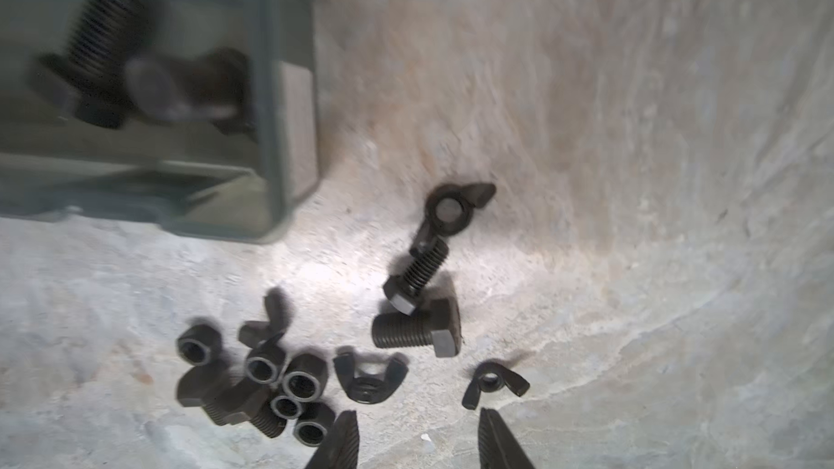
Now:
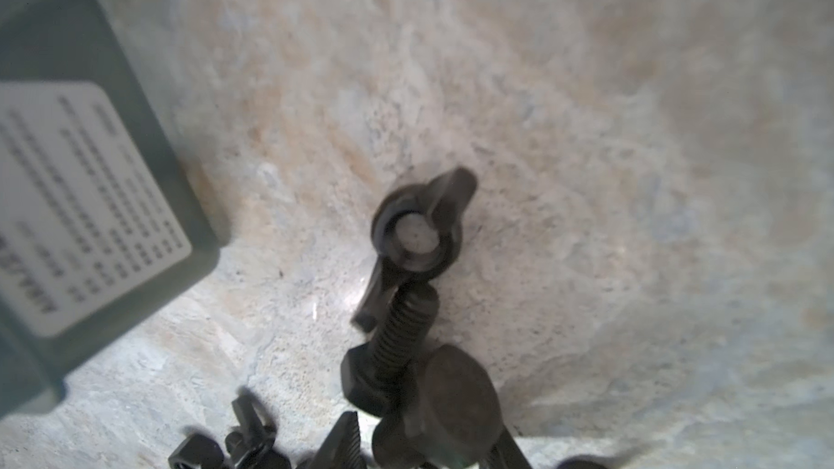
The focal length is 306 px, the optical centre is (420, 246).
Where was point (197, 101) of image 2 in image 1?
[341, 92]
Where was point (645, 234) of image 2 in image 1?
[552, 236]
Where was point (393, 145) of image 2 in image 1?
[449, 158]
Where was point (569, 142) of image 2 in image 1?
[532, 185]
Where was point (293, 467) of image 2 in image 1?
[288, 360]
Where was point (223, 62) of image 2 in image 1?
[370, 80]
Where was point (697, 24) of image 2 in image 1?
[588, 154]
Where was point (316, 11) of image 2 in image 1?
[435, 80]
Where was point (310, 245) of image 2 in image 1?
[377, 197]
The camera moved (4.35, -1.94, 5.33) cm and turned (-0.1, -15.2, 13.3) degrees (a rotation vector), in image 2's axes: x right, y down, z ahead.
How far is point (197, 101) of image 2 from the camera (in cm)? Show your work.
Same point in image 1: (341, 92)
Lens distortion: small, but non-square pixels can throw off triangulation
Depth ≈ 7.5 cm
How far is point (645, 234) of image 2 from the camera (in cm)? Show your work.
Same point in image 1: (552, 236)
Lens distortion: small
With the camera's turn undone = (552, 236) rotated by (0.1, 15.2, -13.3) degrees = (655, 188)
Parallax in y = 188 − 234 = -46 px
Pixels from centre = 188 − 246 = -58 px
Depth = (focal length × move down − pixels from centre × move ahead) ÷ parallax = (306 × (-1.94) − (-58) × 5.33) ÷ (-46) = (-593.64 − (-309.14)) ÷ (-46) = -284.5 ÷ (-46) = 6.2 cm
